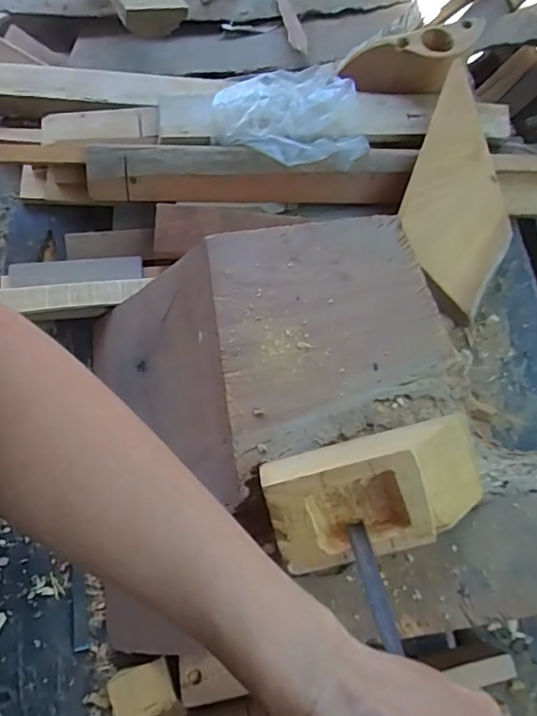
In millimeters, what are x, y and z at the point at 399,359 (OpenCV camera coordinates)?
(102, 1, 420)

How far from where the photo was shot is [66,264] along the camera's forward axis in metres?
0.575

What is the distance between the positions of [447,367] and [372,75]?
0.395 meters

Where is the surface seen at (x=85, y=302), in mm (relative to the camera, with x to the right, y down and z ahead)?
(-187, -56, 553)

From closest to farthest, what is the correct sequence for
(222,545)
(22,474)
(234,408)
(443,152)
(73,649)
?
1. (22,474)
2. (222,545)
3. (234,408)
4. (73,649)
5. (443,152)

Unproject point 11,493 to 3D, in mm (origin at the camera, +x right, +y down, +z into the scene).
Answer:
(-102, 54, 217)

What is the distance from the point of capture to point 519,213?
0.635 meters

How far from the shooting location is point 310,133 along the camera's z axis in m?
0.577

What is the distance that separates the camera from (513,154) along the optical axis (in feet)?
2.064

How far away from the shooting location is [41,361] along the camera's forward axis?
230 millimetres

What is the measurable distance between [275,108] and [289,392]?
1.077 ft

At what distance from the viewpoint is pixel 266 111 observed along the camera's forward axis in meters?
0.569

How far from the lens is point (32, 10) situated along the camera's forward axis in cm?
132.2

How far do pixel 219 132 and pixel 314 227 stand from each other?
0.198 meters

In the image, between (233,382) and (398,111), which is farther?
(398,111)

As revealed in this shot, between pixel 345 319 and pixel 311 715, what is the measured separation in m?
0.278

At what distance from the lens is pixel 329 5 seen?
46.86 inches

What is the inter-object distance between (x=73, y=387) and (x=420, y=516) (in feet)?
0.754

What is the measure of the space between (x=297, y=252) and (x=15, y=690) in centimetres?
45.5

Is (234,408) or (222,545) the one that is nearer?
(222,545)

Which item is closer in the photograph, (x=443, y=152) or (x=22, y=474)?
(x=22, y=474)

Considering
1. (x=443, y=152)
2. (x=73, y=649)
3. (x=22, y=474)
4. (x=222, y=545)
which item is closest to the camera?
(x=22, y=474)

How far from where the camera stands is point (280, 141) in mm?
557
